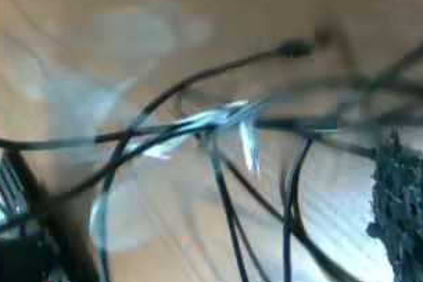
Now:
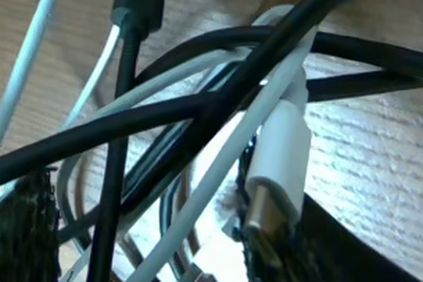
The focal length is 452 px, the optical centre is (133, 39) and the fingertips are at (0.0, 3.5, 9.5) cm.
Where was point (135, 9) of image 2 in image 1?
[288, 53]
